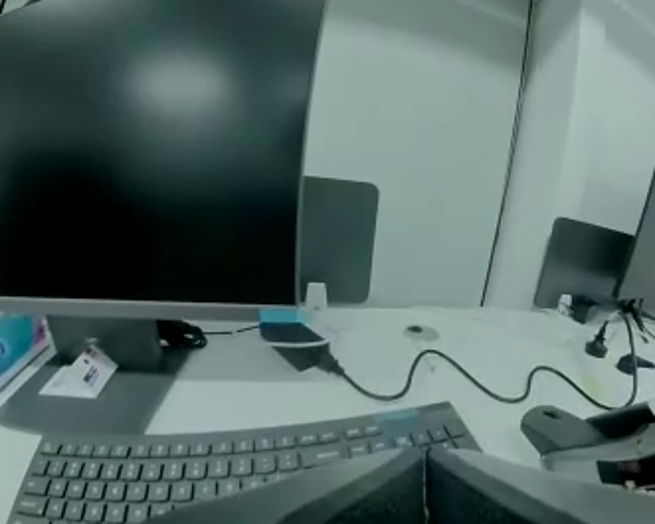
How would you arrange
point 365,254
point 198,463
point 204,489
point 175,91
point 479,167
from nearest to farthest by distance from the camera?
point 204,489, point 198,463, point 175,91, point 365,254, point 479,167

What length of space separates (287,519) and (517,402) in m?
0.376

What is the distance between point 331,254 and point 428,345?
0.243 m

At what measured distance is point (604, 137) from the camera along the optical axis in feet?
1.815

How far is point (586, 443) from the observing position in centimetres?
15.4

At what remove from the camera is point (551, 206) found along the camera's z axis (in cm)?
61.1

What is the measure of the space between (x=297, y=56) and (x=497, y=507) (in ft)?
1.007

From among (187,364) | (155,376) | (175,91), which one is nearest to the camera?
(175,91)

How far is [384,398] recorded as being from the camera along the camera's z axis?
318 millimetres

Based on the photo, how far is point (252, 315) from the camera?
0.276 metres

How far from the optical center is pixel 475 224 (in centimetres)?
82.3

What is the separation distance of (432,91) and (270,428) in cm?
84.9

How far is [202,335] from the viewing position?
0.449 meters

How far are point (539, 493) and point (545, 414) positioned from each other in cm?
23.5

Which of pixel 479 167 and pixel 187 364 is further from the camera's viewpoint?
pixel 479 167

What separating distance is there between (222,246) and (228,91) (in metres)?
0.127

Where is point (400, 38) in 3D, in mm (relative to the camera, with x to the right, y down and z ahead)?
(157, -604, 707)

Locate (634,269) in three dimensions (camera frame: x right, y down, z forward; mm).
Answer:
(646, -7, 427)

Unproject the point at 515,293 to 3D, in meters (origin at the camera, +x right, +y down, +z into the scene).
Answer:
(0.526, 0.080, 0.728)

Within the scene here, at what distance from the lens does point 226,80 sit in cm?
24.0

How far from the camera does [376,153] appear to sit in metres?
0.780

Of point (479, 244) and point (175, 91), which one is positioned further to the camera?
point (479, 244)

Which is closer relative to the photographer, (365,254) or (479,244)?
(365,254)
